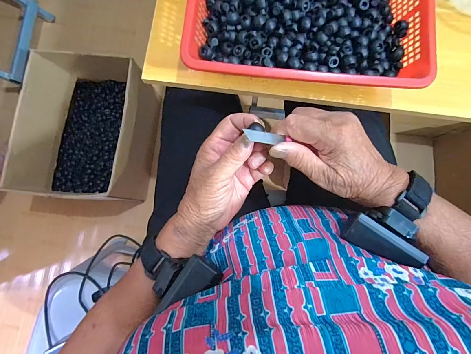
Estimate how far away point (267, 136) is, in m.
0.258
